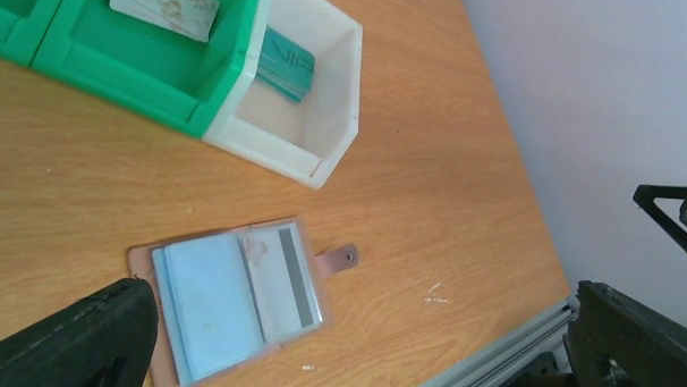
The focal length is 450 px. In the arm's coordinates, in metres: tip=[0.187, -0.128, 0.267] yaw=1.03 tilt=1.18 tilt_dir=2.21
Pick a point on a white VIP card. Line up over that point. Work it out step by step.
White VIP card: at (185, 6)
Spot straight below the gripper: (57, 379)
Gap right in the image ≈ -0.004 m
Gap up in the image ≈ 0.306 m
Image right, in the arm's axes = (cos(yaw), sin(yaw)) = (cos(1.03), sin(1.03)) = (0.515, 0.857)
Image up, in the arm's axes = (-sin(yaw), cos(yaw)) = (-0.857, 0.515)
Move = gap right × image right + gap up × image up = -0.004 × (0.515, 0.857) + 0.306 × (-0.857, 0.515) = (-0.264, 0.154) m
Target = tip + move = (0.187, -0.128) + (-0.264, 0.154) = (-0.077, 0.026) m
Distance to move = √((-0.264)² + 0.154²) = 0.306 m
Already lined up (within 0.02 m)? 0.306 ≥ 0.02, so no
